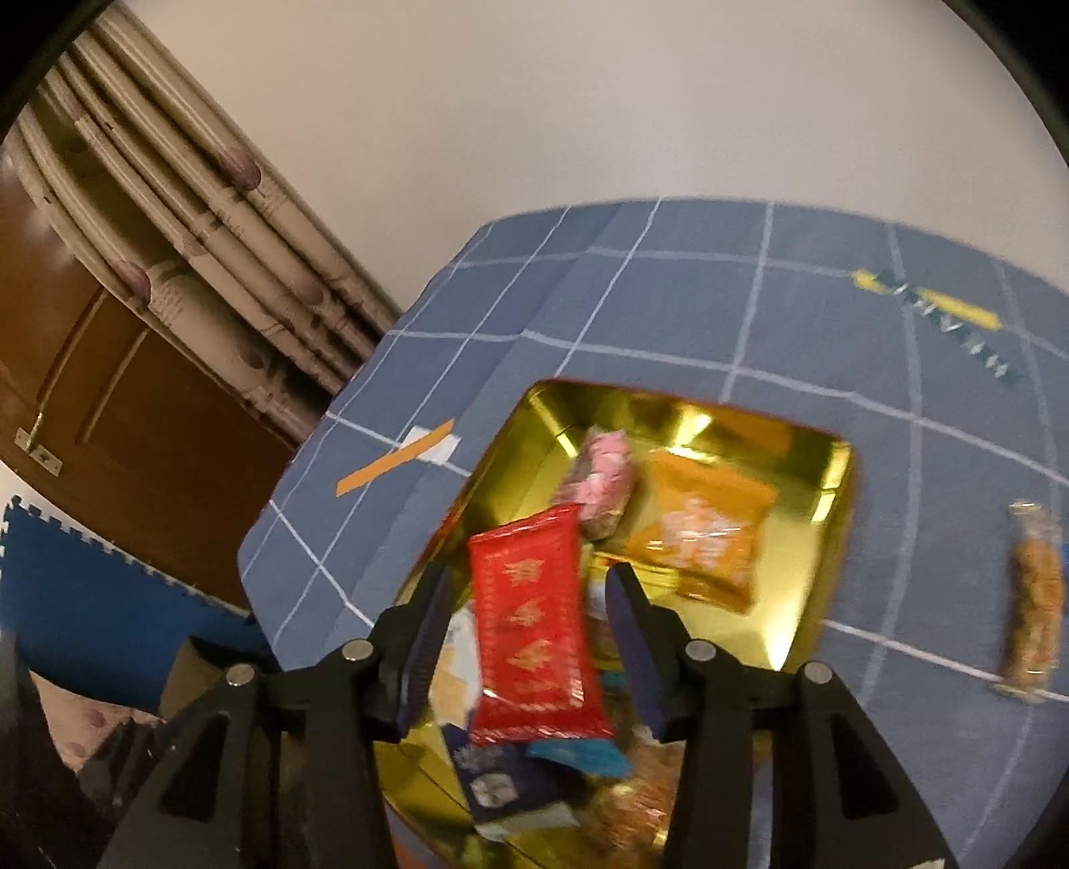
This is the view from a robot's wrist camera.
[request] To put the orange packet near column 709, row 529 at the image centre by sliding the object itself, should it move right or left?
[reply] Left
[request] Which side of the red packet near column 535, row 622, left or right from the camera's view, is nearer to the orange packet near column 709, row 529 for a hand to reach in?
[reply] Right
